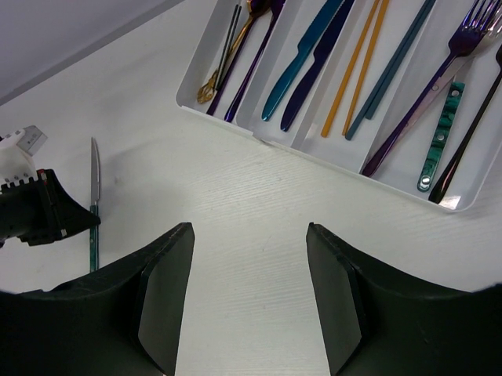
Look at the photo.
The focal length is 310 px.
Q1. Say the depth of the teal knife near (x=272, y=102). A rough figure will do. Write numbers in words.
A1. thirty-nine centimetres

Q2. how far in front of the tool tip is the dark purple knife near (x=323, y=50), along the approach
A rough figure will do. Write numbers in words.
A2. twenty-nine centimetres

Q3. Operator check: the dark purple knife near (x=323, y=50) left or right of TCP?
A3. right

Q4. Where's the teal knife near (x=272, y=102) relative to the claw, left or right?
A4. right

